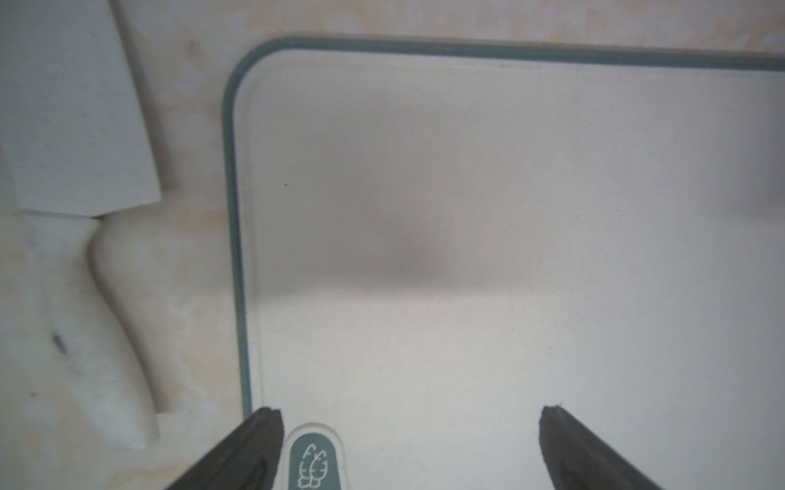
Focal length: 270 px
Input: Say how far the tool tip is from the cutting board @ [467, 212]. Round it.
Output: 0.10 m away.
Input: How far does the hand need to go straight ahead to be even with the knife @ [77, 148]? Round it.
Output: Roughly 0.07 m.
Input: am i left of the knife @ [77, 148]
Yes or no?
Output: no
